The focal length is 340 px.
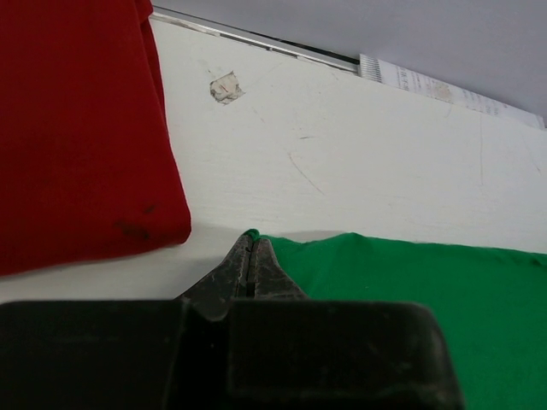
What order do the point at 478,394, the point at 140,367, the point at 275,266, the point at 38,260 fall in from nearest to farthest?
the point at 140,367
the point at 275,266
the point at 38,260
the point at 478,394

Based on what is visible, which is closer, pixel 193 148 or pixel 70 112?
pixel 70 112

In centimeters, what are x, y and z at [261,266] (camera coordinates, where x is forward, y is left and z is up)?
(10.6, 0.2, -1.9)

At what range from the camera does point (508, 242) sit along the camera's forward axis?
1.034 feet

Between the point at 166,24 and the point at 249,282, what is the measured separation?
0.230 m

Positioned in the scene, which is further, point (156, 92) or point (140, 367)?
point (156, 92)

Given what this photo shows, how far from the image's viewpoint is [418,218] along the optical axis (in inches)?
10.95

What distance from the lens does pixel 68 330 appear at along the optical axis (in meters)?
0.033

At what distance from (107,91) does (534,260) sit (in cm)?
37.6

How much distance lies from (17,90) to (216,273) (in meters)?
0.142

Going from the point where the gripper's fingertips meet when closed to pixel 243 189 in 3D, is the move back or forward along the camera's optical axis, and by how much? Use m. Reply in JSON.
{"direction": "forward", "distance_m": 0.072}

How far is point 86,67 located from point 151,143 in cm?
5.3

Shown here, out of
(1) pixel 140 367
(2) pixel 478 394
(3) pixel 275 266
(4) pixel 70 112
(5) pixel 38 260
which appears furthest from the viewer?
(2) pixel 478 394

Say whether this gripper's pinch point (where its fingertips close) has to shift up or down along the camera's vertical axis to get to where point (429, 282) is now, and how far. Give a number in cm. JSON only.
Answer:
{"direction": "down", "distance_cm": 3.9}

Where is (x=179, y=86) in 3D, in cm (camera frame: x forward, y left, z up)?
(23.1, 6.1, 8.4)

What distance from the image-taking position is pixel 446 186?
12.16 inches

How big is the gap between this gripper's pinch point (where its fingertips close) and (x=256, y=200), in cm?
7.6

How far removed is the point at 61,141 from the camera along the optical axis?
0.159 metres

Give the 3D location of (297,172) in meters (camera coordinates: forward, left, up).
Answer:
(0.244, -0.022, 0.026)

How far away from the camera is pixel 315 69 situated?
296 millimetres

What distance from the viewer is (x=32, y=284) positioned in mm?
157

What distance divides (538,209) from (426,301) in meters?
0.220

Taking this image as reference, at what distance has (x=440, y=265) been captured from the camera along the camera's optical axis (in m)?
0.262

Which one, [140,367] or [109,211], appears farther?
[109,211]

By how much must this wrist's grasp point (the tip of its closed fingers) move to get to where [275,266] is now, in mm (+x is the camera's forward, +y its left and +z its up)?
(-42, -8, -2)

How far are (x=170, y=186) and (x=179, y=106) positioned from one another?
0.079 m

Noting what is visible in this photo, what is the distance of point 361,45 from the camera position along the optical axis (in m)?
0.345
